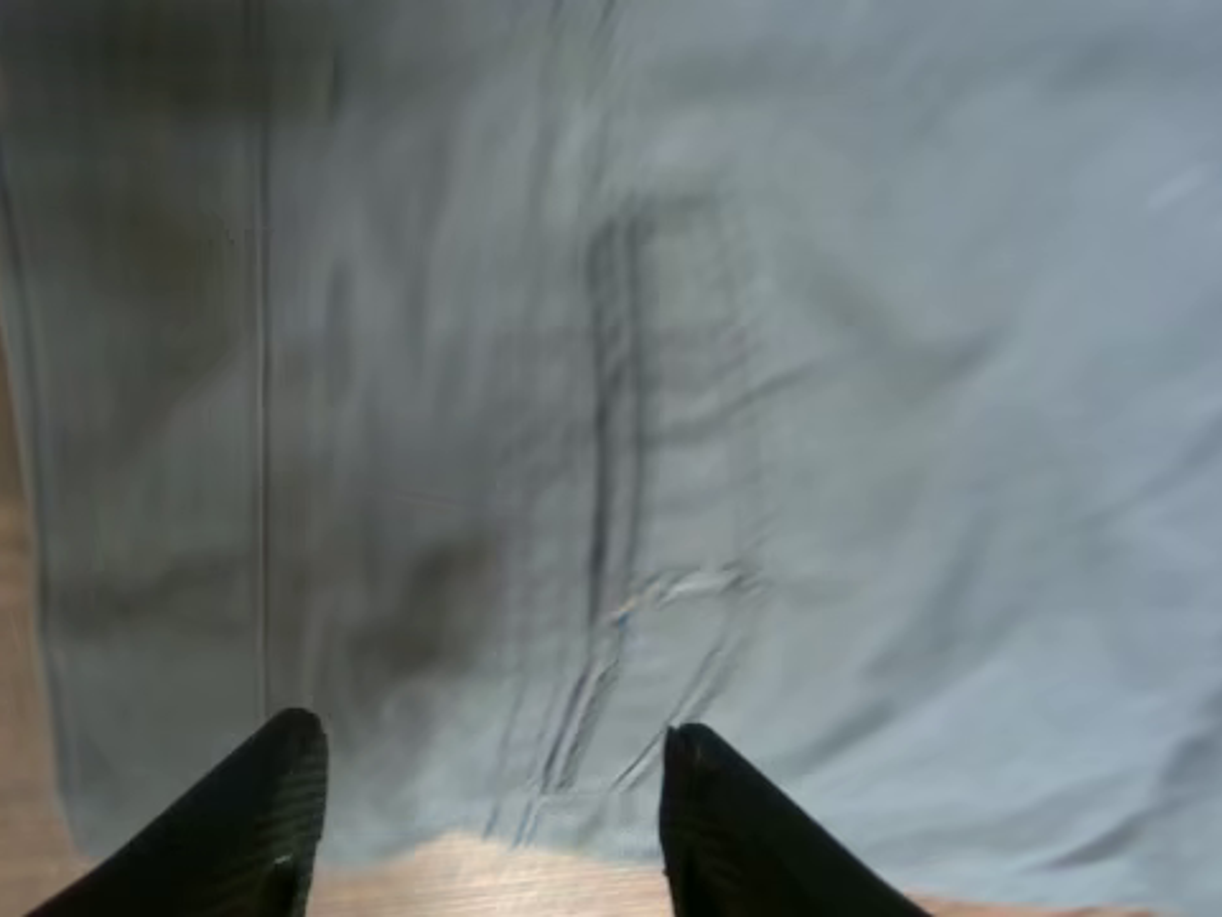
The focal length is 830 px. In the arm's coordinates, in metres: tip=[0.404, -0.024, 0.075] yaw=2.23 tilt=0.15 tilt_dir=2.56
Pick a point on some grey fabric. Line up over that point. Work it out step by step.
Grey fabric: at (658, 360)
Going straight down, the gripper lands at: (439, 467)
Error right in the picture ≈ 0.044 m
Error up in the picture ≈ 0.021 m
Picture right, in the arm's axes = (cos(yaw), sin(yaw)) = (cos(2.23), sin(2.23)) = (-0.612, 0.790)
Picture up, in the arm's axes = (-sin(yaw), cos(yaw)) = (-0.790, -0.612)
Move = error right * picture right + error up * picture up = 0.044 * (-0.612, 0.790) + 0.021 * (-0.790, -0.612) = (-0.044, 0.022) m
Target = tip + move = (0.404, -0.024) + (-0.044, 0.022) = (0.360, -0.002) m
Length of the move = sqrt((-0.044)^2 + 0.022^2) = 0.049 m
Lined up before the move (within 0.02 m)? 0.049 >= 0.02, so no
